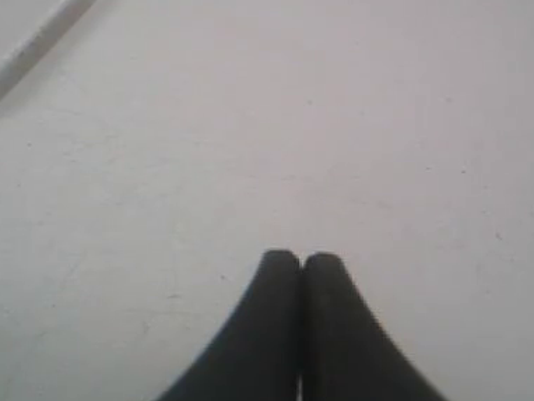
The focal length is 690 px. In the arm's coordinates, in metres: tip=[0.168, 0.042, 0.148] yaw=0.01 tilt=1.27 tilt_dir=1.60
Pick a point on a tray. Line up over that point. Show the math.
Tray: at (25, 55)
Spot straight below the gripper: below the picture
Error right in the picture ~ -0.192 m
Error up in the picture ~ 0.329 m
Picture right, in the arm's axes = (cos(yaw), sin(yaw)) = (cos(0.01), sin(0.01)) = (1.000, 0.010)
Picture up, in the arm's axes = (-sin(yaw), cos(yaw)) = (-0.010, 1.000)
Move = error right * picture right + error up * picture up = -0.192 * (1.000, 0.010) + 0.329 * (-0.010, 1.000) = (-0.195, 0.327) m
Target = tip + move = (0.168, 0.042) + (-0.195, 0.327) = (-0.027, 0.369) m
Length of the move = sqrt((-0.195)**2 + 0.327**2) = 0.381 m
Lined up before moving (within 0.02 m)? 0.381 >= 0.02, so no
